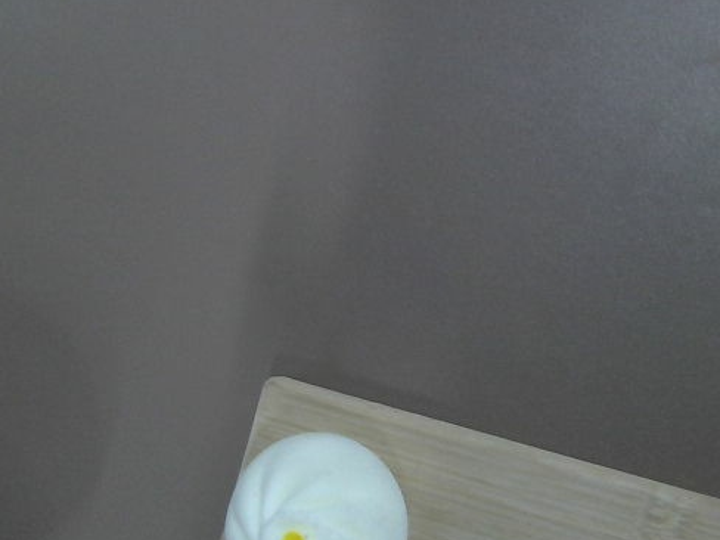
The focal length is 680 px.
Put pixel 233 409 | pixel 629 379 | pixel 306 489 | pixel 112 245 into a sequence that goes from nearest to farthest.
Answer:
pixel 306 489, pixel 629 379, pixel 233 409, pixel 112 245

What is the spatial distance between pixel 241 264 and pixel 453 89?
110 mm

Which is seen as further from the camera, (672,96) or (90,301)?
(90,301)

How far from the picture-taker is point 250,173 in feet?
0.93

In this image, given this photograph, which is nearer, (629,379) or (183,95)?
(629,379)

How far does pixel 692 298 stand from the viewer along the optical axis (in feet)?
0.80

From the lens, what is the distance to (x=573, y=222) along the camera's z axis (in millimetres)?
255

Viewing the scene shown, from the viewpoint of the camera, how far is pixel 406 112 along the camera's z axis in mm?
274

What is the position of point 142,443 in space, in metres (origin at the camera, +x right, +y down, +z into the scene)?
(-0.088, 0.070, 0.277)

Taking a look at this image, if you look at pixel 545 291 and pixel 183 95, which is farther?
pixel 183 95

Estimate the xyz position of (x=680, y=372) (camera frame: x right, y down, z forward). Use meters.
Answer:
(0.116, 0.037, 0.240)

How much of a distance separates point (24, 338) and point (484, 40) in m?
0.23

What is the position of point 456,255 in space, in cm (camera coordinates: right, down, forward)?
(3.7, -0.5, 26.2)

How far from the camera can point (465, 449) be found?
0.773 feet

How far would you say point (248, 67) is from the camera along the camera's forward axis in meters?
0.29

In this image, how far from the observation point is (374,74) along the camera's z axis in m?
0.28

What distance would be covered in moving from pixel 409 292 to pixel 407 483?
0.234 feet

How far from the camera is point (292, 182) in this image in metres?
0.28

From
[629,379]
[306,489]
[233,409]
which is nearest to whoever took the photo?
[306,489]

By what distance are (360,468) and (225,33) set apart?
18.9 centimetres

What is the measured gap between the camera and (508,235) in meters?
0.26

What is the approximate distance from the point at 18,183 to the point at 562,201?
230 mm
